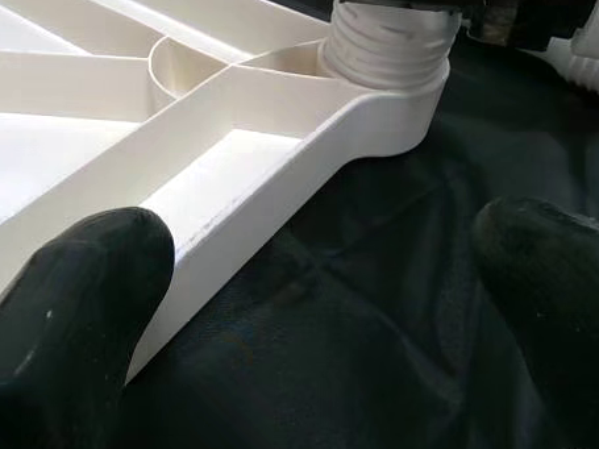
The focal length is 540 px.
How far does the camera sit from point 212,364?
148 millimetres

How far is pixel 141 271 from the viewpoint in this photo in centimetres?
8.5

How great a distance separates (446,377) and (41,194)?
0.120m

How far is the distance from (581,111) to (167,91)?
0.617 ft

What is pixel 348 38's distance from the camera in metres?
0.183

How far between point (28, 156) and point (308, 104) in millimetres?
102

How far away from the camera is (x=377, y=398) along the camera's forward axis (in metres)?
0.147

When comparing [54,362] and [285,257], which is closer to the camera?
[54,362]

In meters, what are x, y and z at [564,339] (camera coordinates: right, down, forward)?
(0.036, 0.016, 0.076)

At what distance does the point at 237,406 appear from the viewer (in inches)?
5.56

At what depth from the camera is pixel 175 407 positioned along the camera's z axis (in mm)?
139

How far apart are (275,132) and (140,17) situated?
0.329 feet

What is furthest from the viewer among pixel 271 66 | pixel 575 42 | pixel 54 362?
pixel 271 66

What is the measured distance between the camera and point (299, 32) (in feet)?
0.714

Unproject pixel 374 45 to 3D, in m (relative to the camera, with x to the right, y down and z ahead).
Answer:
(0.025, -0.060, 0.178)

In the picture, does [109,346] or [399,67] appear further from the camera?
[399,67]

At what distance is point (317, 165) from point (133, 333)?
10.6cm

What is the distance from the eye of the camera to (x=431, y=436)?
141 millimetres

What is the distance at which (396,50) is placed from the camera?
177 mm

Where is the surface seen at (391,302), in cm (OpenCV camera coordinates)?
(2.8, 2.4, 16.9)

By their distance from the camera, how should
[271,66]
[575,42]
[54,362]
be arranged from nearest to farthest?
[54,362] < [575,42] < [271,66]

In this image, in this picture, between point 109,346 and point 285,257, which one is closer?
point 109,346

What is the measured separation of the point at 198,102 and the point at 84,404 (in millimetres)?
133
